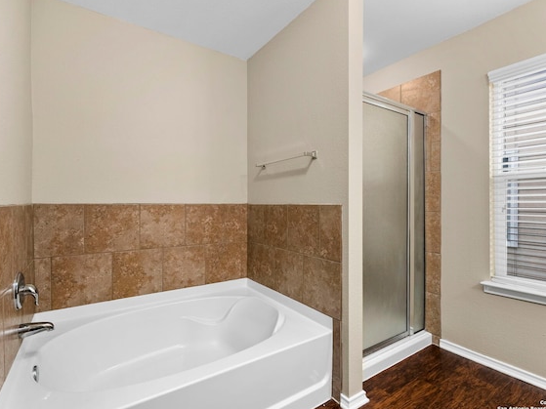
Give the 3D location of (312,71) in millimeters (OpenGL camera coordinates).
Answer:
(242, 830, -1739)

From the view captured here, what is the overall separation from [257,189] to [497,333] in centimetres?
195

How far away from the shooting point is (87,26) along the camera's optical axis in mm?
1774

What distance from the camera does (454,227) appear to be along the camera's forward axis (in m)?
2.14

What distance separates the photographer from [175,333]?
1994 millimetres

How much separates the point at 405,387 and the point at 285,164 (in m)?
1.58

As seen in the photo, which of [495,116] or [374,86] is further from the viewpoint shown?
[374,86]

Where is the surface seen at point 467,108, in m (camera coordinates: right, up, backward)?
(1.41, 0.70, -2.05)

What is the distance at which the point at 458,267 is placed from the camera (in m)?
2.12

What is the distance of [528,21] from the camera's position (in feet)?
5.80

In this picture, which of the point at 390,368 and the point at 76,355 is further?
the point at 390,368

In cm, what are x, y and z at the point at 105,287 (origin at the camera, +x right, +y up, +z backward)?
(-112, -55, -184)

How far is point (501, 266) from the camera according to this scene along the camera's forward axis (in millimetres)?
1924

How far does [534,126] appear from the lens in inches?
70.4

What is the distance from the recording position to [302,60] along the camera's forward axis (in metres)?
1.82

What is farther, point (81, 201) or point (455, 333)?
point (455, 333)

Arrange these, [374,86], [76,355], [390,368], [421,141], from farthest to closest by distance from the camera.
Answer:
[374,86] → [421,141] → [390,368] → [76,355]

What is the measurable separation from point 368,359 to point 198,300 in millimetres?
1247

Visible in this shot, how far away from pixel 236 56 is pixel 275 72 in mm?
526

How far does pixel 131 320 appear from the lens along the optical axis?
1.82 m

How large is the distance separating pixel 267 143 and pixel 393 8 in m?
1.20

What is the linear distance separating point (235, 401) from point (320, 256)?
2.80ft

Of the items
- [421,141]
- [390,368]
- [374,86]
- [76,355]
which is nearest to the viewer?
[76,355]
